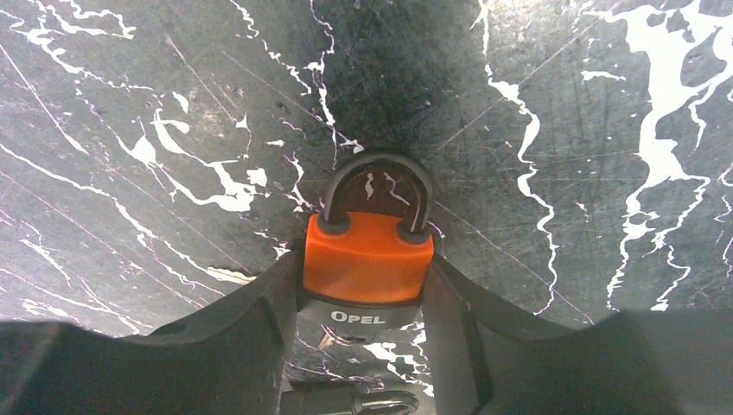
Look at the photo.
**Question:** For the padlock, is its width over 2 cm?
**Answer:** yes

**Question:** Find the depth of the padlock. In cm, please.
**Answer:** 12.0 cm

